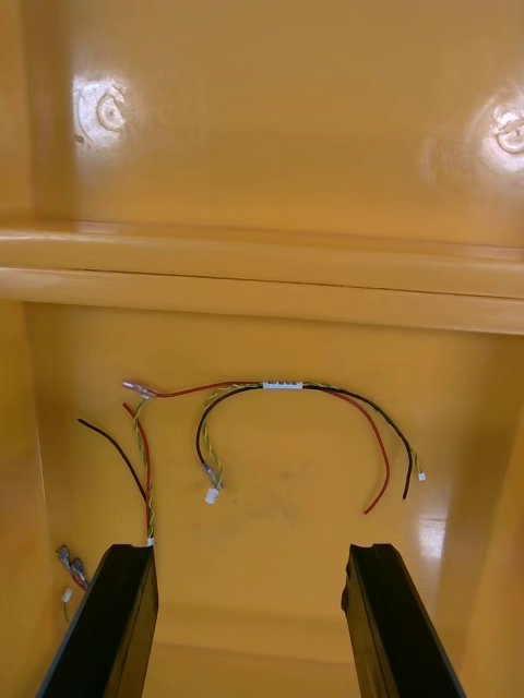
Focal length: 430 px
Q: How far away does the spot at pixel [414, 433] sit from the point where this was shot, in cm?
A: 26.7 centimetres
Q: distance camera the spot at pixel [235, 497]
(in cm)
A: 28.5 centimetres
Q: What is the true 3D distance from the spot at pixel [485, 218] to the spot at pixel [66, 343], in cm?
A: 25.0 centimetres
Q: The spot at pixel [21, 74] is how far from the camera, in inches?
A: 8.7 inches
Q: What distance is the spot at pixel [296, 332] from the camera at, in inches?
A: 9.9 inches
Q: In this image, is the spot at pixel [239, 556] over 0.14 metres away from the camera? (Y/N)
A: Y
